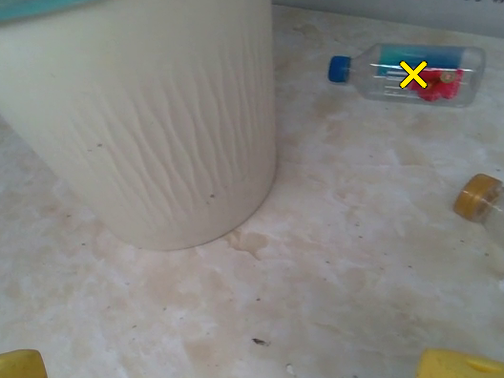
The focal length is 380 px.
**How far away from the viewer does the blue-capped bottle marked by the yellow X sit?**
41.1cm

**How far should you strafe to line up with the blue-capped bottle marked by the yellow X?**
20.6cm to the right

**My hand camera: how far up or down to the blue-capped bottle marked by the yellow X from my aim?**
4.4cm up

